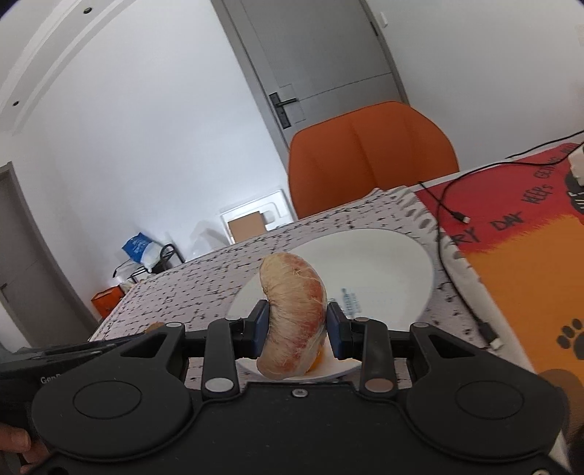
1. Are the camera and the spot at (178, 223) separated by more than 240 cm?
no
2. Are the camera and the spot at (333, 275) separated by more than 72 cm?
no
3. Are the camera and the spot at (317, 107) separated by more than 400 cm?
no
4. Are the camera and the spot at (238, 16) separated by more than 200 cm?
no
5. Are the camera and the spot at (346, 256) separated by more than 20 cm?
yes
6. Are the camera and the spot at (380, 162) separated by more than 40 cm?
yes
